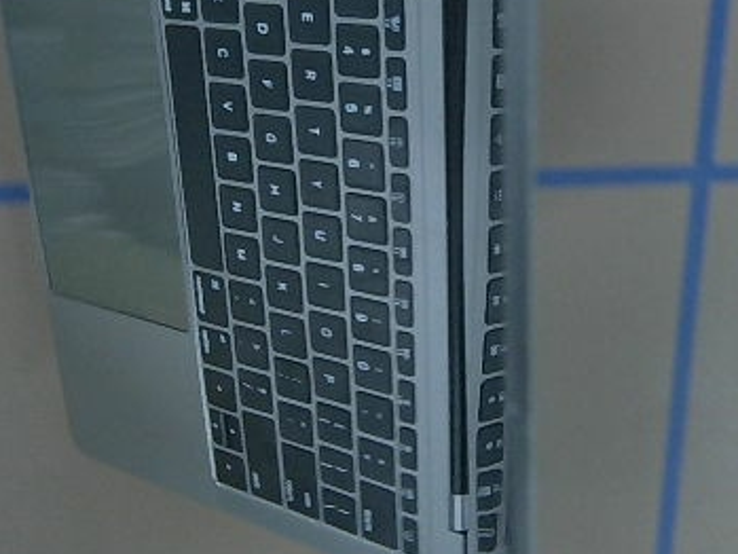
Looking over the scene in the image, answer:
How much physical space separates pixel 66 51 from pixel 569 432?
32.4 centimetres

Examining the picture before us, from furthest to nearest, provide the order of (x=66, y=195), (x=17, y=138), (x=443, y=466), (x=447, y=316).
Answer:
(x=17, y=138), (x=66, y=195), (x=443, y=466), (x=447, y=316)

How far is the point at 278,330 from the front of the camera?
0.352 meters

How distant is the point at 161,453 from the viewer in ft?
1.358

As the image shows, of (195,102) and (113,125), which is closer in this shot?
(195,102)

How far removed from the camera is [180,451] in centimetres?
40.7

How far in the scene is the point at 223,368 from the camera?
37.5 cm

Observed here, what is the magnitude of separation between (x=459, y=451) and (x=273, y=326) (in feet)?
0.256

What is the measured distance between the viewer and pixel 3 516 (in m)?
0.533

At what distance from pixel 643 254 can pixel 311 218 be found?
0.765ft

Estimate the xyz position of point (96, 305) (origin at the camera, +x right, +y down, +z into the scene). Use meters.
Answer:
(-0.108, 0.011, 0.400)

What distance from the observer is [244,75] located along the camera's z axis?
1.020ft

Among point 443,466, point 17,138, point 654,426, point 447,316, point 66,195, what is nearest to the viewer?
point 447,316

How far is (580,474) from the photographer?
540 millimetres

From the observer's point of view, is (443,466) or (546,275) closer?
(443,466)

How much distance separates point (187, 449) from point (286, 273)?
0.346ft

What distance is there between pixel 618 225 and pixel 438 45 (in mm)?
242

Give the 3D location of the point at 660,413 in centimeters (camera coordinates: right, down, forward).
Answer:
(15.7, 7.3, 52.7)

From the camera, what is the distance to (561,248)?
48.7cm

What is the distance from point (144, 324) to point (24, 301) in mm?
128

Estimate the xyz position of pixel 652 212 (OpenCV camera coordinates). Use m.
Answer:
(0.142, -0.032, 0.484)

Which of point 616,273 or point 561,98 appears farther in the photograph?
point 616,273

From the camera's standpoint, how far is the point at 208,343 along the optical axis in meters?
0.374
